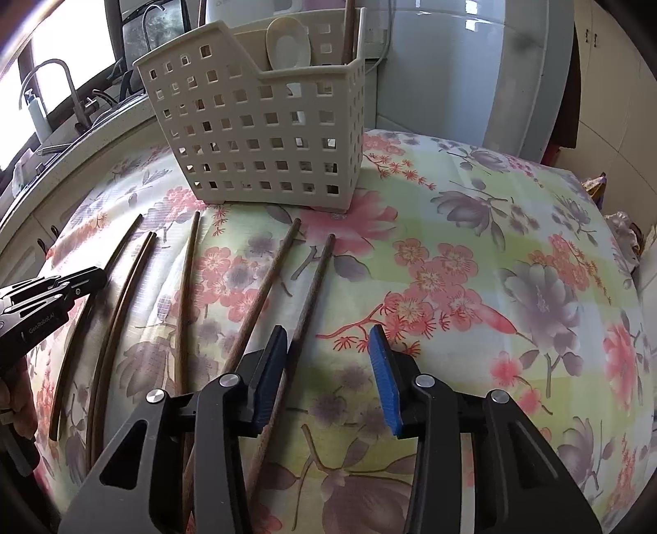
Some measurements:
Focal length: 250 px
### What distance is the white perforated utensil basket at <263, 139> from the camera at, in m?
Approximately 0.141 m

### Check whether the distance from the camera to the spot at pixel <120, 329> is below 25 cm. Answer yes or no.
Yes

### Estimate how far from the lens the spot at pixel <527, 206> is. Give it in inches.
Approximately 7.4 in

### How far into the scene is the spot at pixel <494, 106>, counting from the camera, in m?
Approximately 0.292 m

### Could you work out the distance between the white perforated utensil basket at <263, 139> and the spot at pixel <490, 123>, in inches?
Approximately 16.2 in

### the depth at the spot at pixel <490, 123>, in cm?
Approximately 32.1 cm

